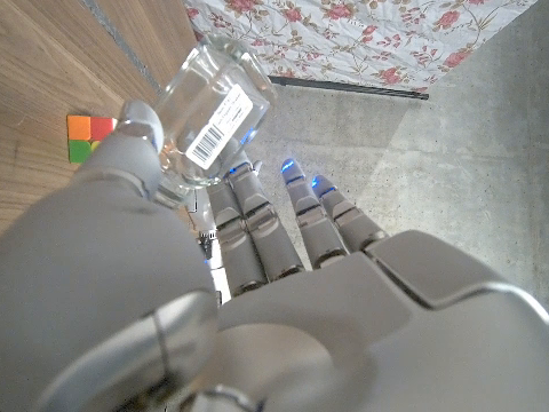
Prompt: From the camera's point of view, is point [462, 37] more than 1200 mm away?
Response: No

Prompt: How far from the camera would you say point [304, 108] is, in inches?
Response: The depth of point [304, 108] is 41.3 in.

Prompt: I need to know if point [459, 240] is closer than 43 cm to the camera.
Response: No

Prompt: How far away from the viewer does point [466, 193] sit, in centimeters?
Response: Looking through the camera, point [466, 193] is about 105.9 cm away.

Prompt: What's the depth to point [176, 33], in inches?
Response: Point [176, 33] lies at roughly 23.6 in from the camera.

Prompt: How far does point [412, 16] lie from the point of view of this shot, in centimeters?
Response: Point [412, 16] is at a depth of 64.3 cm.

